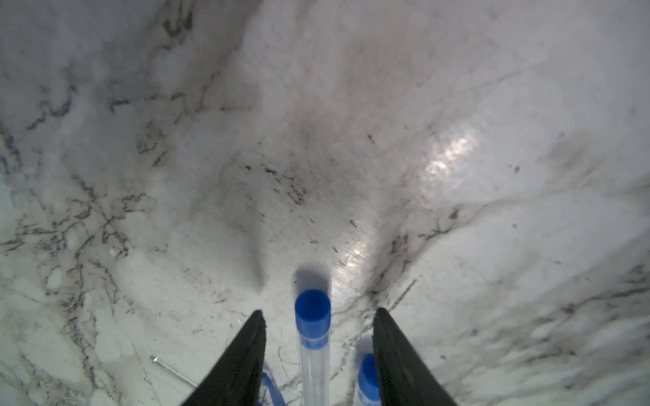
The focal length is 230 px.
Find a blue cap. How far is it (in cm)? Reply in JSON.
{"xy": [312, 302], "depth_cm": 9.6}
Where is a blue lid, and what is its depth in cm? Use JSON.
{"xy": [369, 381], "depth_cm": 10.7}
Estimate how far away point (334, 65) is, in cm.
6.3
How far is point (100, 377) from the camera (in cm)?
16.3
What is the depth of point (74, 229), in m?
0.10
